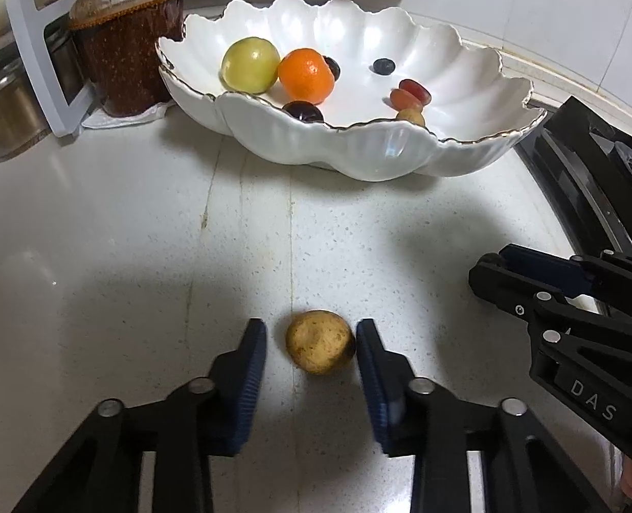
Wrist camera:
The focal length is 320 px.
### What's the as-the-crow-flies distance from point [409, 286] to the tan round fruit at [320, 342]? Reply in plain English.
Estimated: 64mm.

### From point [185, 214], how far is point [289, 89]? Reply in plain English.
About 117mm.

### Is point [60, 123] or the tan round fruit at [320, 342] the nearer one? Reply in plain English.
The tan round fruit at [320, 342] is closest.

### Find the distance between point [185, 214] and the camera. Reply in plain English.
I'd estimate 170mm.

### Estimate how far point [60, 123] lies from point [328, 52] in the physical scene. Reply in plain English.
Approximately 270mm.

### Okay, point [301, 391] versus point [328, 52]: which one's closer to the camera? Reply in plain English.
That's point [301, 391].

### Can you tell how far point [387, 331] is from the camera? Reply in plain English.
Maybe 141mm.

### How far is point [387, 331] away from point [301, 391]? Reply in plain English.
48mm or so.

